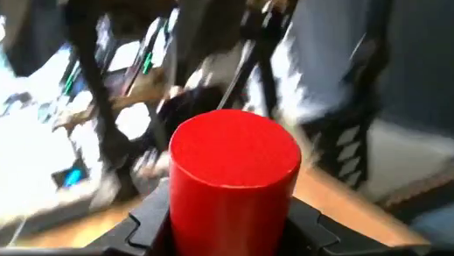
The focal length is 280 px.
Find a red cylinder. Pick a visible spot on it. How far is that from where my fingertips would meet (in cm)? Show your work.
Where the fingertips would meet: at (213, 193), depth ≈ 11.0 cm
Red cylinder: at (235, 154), depth ≈ 6.3 cm
Forward = object depth − fingertip depth = 6.3 − 11.0 = -4.7 cm
Right of the fingertips ≈ 0.1 cm
Down from the fingertips ≈ -1.7 cm
Distance = √(forward² + right² + down²) = √((-4.7)² + 0.1² + (-1.7)²) = 5.0 cm
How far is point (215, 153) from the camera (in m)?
0.063
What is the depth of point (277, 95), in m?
0.611
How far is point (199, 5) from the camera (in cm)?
10.3
